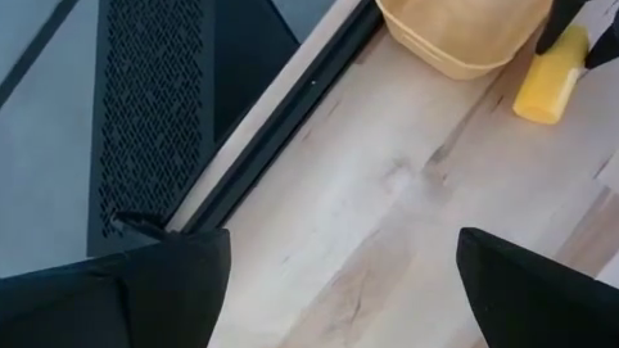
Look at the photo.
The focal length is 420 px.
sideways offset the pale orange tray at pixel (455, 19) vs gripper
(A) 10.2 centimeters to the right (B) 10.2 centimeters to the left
(A) 10.2 centimeters to the right
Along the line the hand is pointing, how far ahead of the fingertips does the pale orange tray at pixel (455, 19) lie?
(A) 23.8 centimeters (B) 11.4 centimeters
(A) 23.8 centimeters
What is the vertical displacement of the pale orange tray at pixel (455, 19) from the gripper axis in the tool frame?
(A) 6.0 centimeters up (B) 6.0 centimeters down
(A) 6.0 centimeters up
